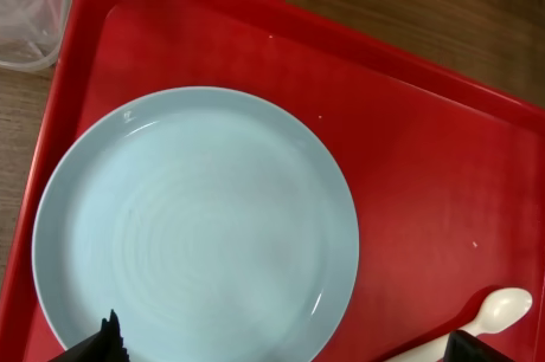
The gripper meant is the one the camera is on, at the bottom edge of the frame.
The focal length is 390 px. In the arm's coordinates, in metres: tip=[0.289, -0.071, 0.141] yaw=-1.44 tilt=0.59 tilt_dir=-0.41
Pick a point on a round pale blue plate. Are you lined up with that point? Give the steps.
Round pale blue plate: pixel (197, 241)
Going straight down, the gripper lands at: (204, 278)
Gap right in the picture: about -0.005 m
Gap up in the picture: about 0.023 m
Picture right, in the arm's axes = (cos(yaw), sin(yaw)) = (cos(-1.44), sin(-1.44)) = (0.130, -0.991)
Picture up, in the arm's axes = (-sin(yaw), cos(yaw)) = (0.991, 0.130)
Move = gap right * picture right + gap up * picture up = -0.005 * (0.130, -0.991) + 0.023 * (0.991, 0.130) = (0.022, 0.008) m
New position = tip + move = (0.289, -0.071) + (0.022, 0.008) = (0.311, -0.063) m
Length of the move = sqrt(0.022^2 + 0.008^2) = 0.023 m
Lined up (within 0.02 m)? 0.023 >= 0.02, so no
